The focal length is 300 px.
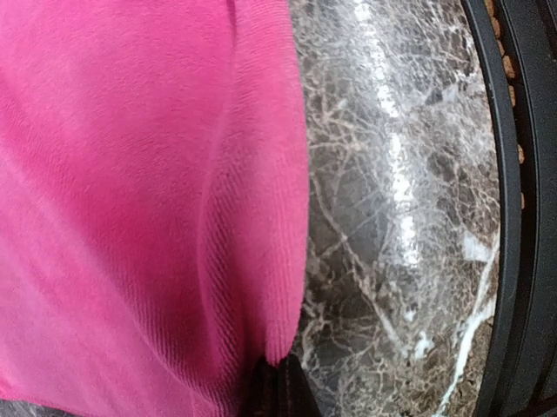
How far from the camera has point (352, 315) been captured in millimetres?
95

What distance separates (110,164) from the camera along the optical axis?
0.293ft

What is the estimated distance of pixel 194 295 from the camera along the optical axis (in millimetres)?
95

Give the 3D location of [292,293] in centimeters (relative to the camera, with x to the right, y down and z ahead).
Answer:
(0.7, 2.6, 8.9)

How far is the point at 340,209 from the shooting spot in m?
0.089

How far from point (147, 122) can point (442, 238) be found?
0.335ft

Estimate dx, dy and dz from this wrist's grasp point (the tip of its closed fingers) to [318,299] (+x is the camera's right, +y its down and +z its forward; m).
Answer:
(0.013, -0.024, 0.003)

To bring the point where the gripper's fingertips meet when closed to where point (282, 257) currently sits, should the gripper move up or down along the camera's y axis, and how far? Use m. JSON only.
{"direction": "up", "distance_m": 0.040}

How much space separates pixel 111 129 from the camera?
87mm

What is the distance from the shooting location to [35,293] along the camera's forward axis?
105 millimetres

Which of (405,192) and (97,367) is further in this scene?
(97,367)

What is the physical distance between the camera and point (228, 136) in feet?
0.274

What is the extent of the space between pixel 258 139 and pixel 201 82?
0.026 metres

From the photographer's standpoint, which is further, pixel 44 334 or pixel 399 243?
pixel 44 334

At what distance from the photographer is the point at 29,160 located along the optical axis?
90mm

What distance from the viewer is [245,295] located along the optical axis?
0.298 feet

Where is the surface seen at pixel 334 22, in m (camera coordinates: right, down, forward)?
(0.020, -0.058, 0.078)

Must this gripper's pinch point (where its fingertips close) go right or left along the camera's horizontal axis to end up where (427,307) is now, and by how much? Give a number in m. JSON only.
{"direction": "right", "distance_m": 0.053}

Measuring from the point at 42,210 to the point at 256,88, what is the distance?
95 millimetres

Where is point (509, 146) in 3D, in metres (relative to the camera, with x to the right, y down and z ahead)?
(0.082, -0.022, 0.078)

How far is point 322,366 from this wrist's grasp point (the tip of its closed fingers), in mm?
19

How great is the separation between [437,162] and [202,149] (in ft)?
0.238

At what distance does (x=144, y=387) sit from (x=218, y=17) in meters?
0.147

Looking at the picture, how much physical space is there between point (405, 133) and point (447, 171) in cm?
1.9

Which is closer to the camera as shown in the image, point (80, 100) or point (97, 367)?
point (80, 100)
